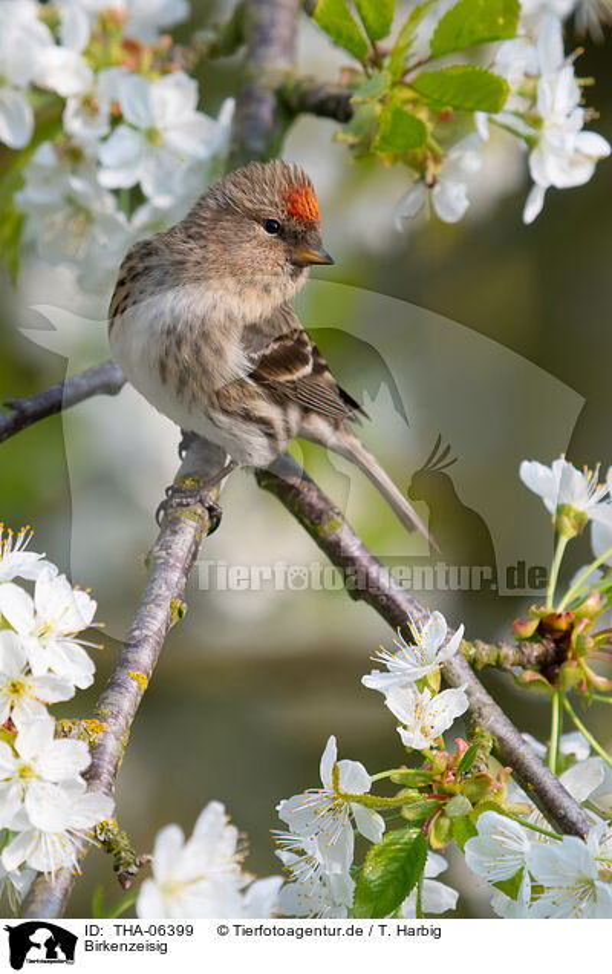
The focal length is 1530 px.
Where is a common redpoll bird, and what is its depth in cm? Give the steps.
Location: (237, 326)
Opposite edges: (195, 207), (409, 529)
Size in the image = sqrt((409 - 195)^2 + (529 - 207)^2) = 387 px
True size: about 11.0 cm
Distance = focal length * true size / size in the image = 1530 * 11.0 / 387 = 43.5 cm
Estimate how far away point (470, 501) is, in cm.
42.7
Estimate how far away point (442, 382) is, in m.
0.448
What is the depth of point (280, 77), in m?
0.472
